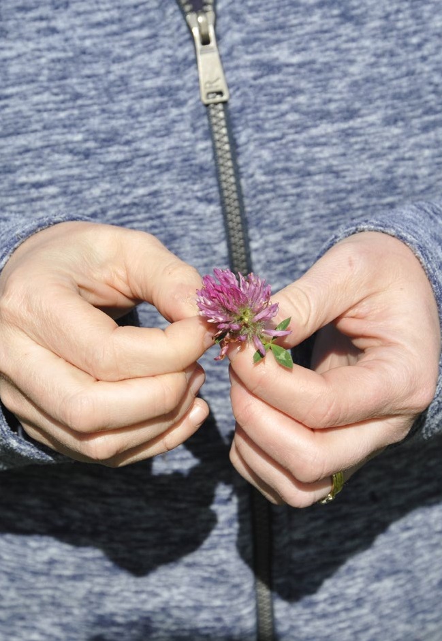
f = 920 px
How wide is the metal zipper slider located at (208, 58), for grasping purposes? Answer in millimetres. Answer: It's about 10 mm across.
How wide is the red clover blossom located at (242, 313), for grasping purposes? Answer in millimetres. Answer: It's about 29 mm across.
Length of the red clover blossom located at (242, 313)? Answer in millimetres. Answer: About 47 mm.
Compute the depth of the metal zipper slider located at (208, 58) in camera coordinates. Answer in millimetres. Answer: 390 mm or so.
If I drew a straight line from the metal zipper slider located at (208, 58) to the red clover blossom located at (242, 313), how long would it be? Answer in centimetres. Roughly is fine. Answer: That's roughly 12 cm.
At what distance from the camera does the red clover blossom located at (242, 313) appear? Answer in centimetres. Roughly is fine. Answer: It's about 34 cm away.
